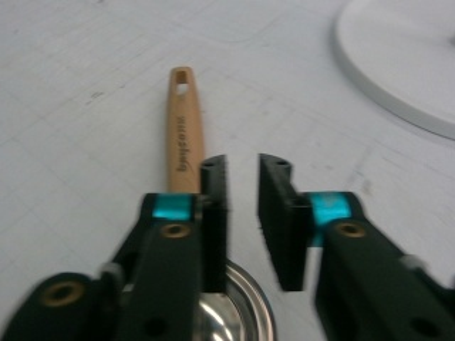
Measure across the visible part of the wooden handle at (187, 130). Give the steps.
True size ≈ 2.2 cm
Opposite edges: (167, 130), (202, 130)
Size in the image = 202 - 167 = 35 px
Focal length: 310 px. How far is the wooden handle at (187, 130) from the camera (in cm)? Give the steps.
Distance = focal length × true size / size in the image = 310 × 2.2 / 35 = 19.5 cm
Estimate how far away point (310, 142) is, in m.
0.21
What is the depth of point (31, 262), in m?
0.16
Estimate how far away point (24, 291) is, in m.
0.15
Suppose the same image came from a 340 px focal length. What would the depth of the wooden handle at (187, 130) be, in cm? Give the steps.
Distance = focal length × true size / size in the image = 340 × 2.2 / 35 = 21.4 cm
